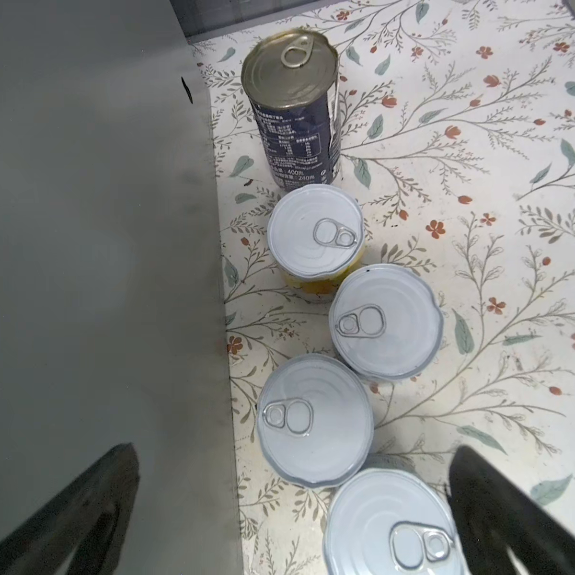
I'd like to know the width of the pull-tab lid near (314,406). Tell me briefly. Approximately 2.9 inches.
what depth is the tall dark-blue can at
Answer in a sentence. It's roughly 9.6 inches from the lens.
